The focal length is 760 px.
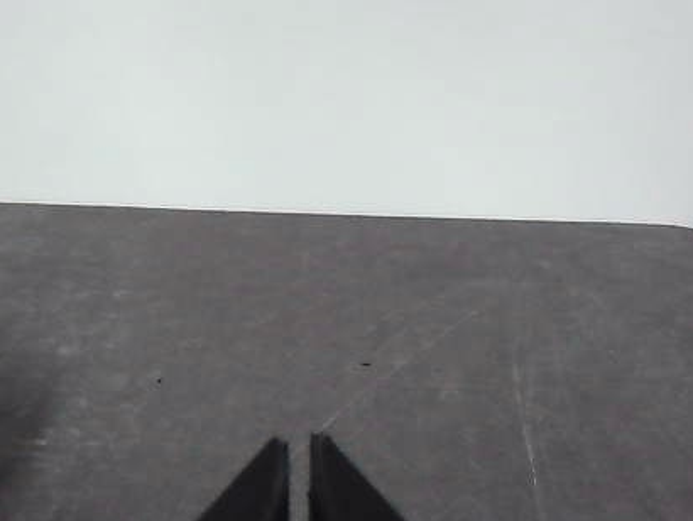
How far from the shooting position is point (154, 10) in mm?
659

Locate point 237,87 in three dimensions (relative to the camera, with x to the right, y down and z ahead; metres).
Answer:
(-0.099, -0.158, 0.691)

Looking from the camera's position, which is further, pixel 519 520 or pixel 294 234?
pixel 294 234

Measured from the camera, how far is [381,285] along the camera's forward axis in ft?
1.949

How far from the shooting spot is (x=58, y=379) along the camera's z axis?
43.1 cm

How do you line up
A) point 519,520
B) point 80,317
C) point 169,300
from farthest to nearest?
point 169,300, point 80,317, point 519,520

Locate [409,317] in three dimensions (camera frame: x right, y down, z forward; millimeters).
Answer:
(45, 41, 546)

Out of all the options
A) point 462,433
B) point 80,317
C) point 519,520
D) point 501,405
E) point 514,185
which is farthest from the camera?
point 514,185

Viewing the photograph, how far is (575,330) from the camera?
0.547m

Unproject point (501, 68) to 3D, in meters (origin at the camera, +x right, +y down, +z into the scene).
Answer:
(0.139, -0.173, 0.705)

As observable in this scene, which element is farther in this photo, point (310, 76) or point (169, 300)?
point (310, 76)

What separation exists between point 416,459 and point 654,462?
0.125m

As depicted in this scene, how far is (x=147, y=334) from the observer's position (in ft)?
1.608

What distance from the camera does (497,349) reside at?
0.510m

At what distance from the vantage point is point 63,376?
1.428 ft

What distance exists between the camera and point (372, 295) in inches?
22.67

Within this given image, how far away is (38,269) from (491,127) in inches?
16.60

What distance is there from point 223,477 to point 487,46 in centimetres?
48.1

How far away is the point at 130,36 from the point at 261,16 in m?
0.116

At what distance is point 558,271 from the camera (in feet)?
2.132

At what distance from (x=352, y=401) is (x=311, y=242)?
25.2 centimetres

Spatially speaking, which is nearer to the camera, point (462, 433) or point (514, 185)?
point (462, 433)

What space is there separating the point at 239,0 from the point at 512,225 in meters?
0.330
